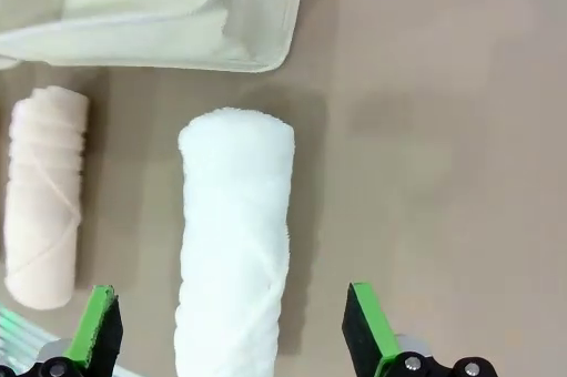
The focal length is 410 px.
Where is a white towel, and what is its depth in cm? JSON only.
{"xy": [233, 254], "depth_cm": 26.1}
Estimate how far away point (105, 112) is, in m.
0.38
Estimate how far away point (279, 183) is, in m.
0.26
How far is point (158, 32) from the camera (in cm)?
23.8
